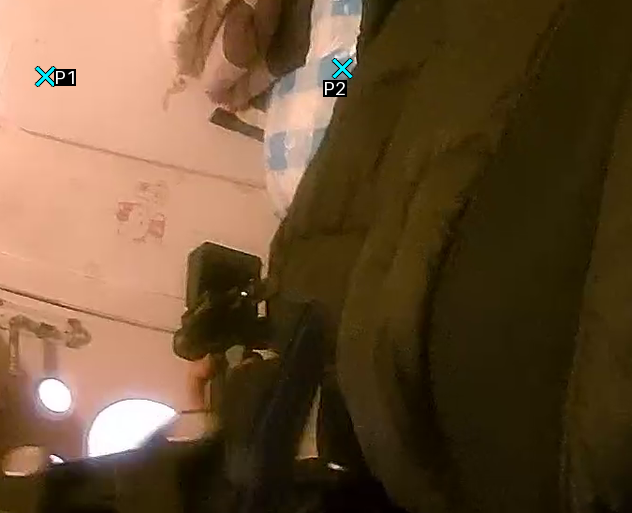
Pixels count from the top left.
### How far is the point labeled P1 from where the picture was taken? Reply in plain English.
Depth: 99.6 centimeters.

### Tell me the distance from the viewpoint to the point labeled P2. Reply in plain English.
The depth is 72.5 centimeters.

